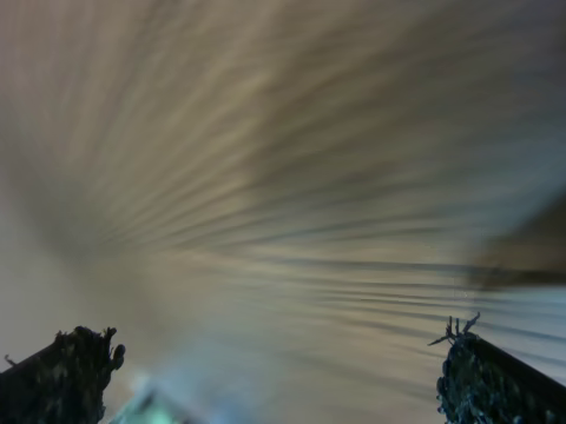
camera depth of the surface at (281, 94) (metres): 0.10
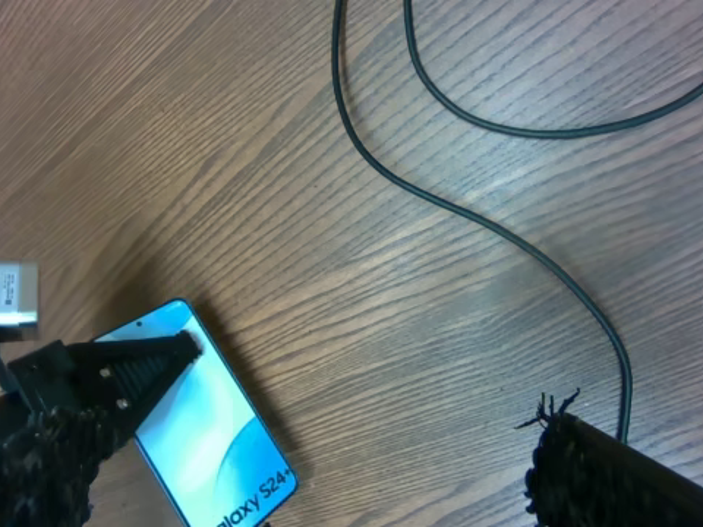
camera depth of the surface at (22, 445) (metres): 0.07
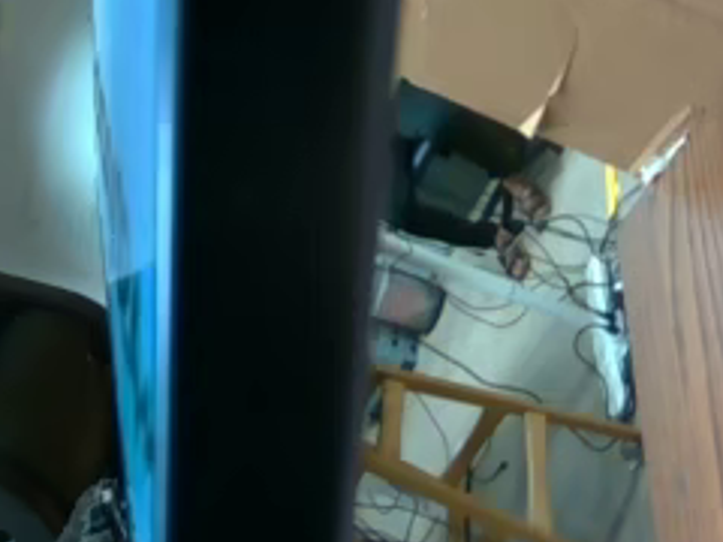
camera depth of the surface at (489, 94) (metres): 0.87
